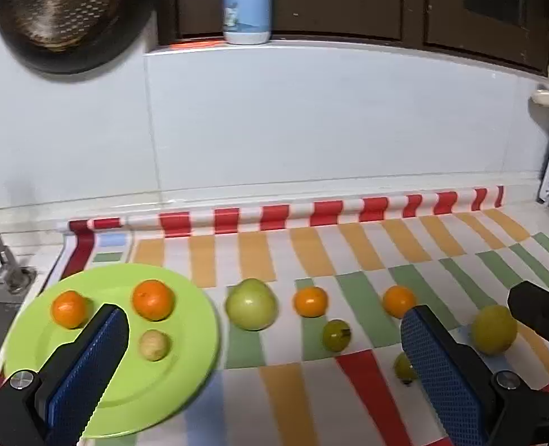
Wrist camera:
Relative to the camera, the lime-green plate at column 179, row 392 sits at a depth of 24.5 centimetres.
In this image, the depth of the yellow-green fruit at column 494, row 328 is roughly 26.7 centimetres.
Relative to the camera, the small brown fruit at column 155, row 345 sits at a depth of 27.6 centimetres.
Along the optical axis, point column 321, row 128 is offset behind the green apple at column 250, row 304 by 14.0 centimetres.
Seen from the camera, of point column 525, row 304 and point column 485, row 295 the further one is point column 485, row 295.
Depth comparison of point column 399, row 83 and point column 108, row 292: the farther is point column 399, row 83.
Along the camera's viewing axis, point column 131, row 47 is 34.9 centimetres out.
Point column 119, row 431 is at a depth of 20.5 centimetres.
